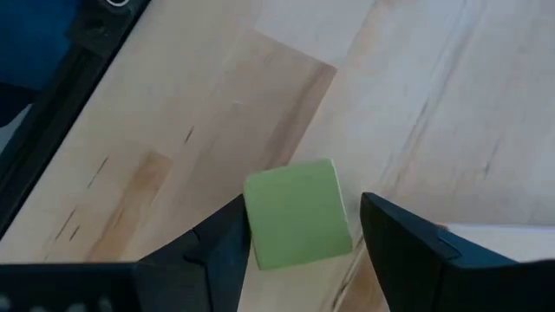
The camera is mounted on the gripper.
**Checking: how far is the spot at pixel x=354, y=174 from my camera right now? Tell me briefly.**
About 11.4 cm.

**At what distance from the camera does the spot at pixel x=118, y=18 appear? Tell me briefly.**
I'd say 12.6 cm.

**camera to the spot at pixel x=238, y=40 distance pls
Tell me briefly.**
Its depth is about 12.5 cm.

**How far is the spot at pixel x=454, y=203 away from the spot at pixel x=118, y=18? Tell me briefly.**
approx 16.4 cm

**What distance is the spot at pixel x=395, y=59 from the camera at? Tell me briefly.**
Depth: 12.0 cm.

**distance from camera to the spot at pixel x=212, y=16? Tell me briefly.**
12.7 cm or so.

